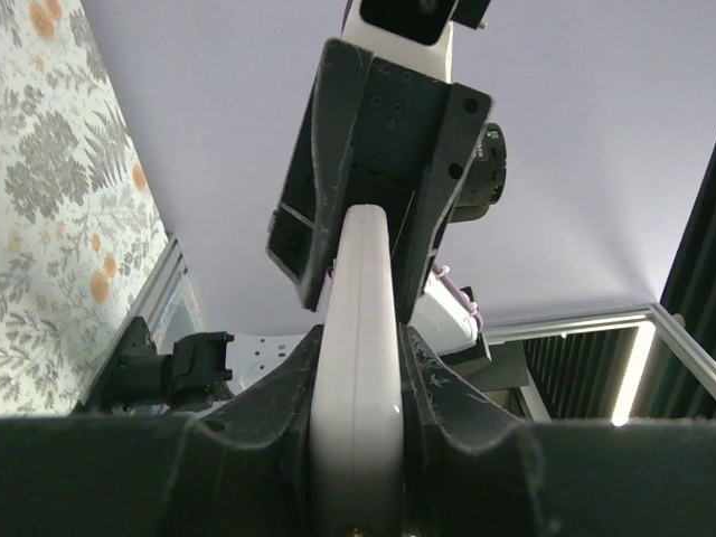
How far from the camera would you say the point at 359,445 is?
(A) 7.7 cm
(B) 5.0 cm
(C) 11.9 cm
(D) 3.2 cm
A
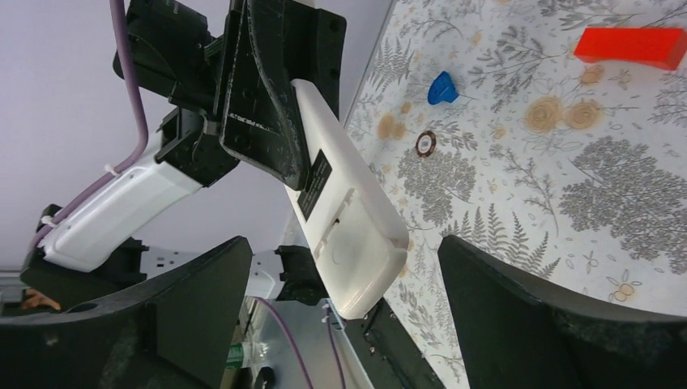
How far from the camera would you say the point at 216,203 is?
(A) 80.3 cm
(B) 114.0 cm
A
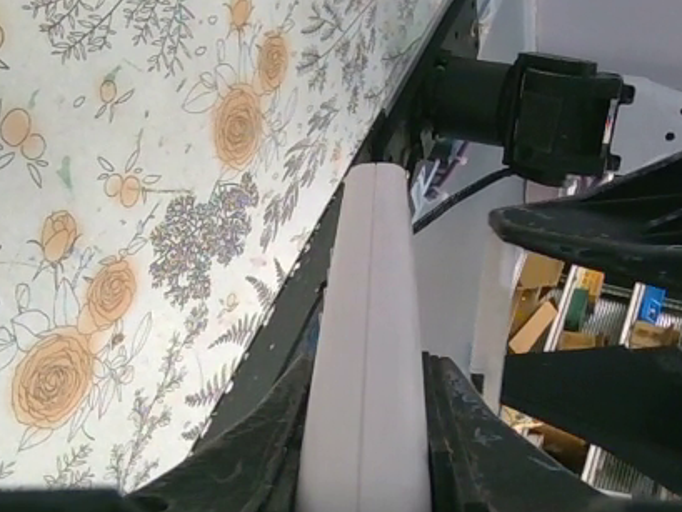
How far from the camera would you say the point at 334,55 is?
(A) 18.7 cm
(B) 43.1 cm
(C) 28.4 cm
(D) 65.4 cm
B
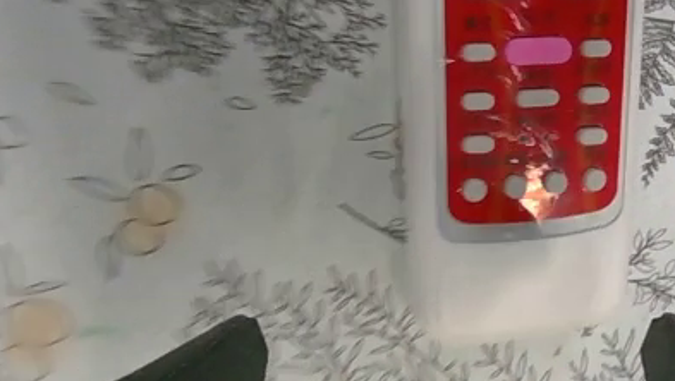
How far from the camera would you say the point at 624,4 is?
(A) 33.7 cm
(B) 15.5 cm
B
